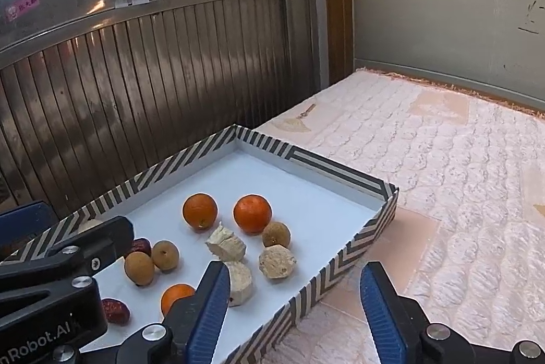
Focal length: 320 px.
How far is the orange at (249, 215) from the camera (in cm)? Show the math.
Physical span ≈ 3.3 cm
Opposite edges: (240, 228), (263, 198)
Span in pixels = √((263 − 240)² + (228 − 198)²) = 38 px
Depth = focal length × physical span ÷ span in pixels = 320 × 3.3 ÷ 38 = 27.8 cm
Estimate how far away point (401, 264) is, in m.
0.248
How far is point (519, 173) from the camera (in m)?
0.339
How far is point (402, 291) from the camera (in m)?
0.227
